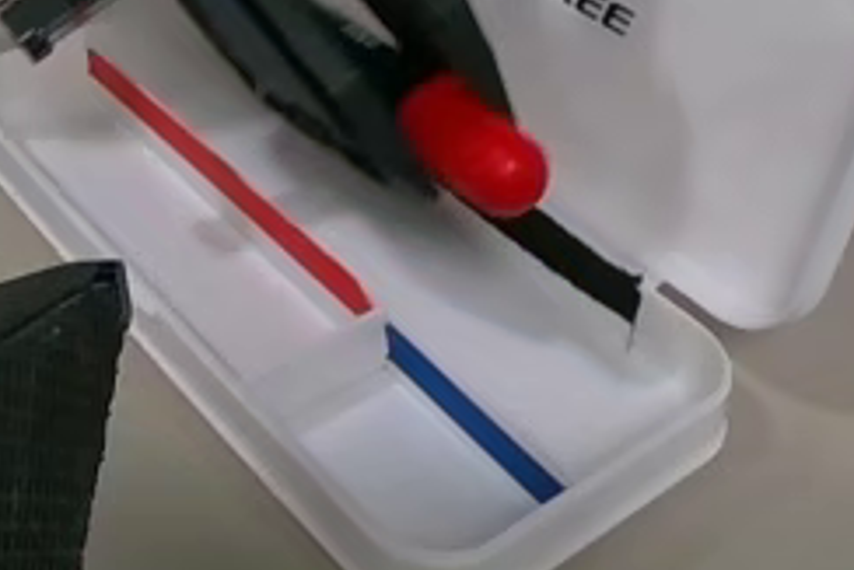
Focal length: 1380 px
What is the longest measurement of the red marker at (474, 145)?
3.4 cm
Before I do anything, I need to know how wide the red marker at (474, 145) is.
1.8 cm
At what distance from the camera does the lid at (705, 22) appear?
27.7 cm
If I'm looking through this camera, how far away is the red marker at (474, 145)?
27.2 cm
